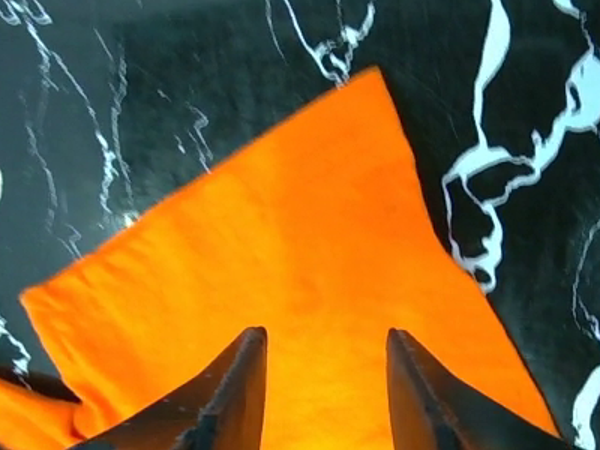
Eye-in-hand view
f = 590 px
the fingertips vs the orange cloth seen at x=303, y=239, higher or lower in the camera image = Lower.
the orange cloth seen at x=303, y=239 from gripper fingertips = 52 millimetres.
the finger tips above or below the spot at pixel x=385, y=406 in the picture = Above.
